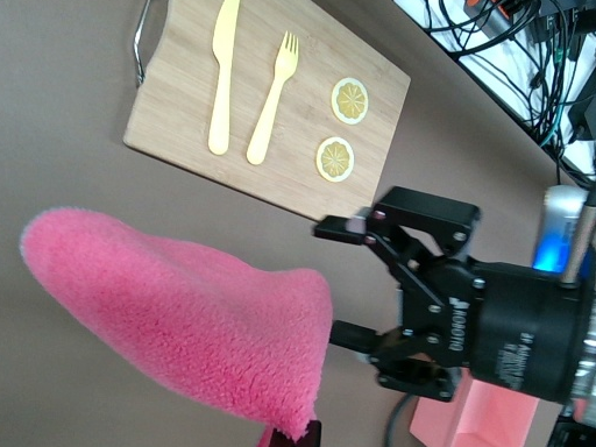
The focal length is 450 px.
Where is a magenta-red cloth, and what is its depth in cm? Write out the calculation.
Pixel: (229, 334)
Opposite edges: (42, 285), (322, 360)
Apparent size = sqrt((322 - 42)**2 + (360 - 285)**2) = 290 px
Real size ~ 10.3 cm
Depth = focal length * real size / apparent size = 450 * 10.3 / 290 = 16.0 cm
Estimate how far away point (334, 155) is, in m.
0.616
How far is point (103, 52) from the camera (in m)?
0.436
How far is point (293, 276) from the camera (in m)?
0.184
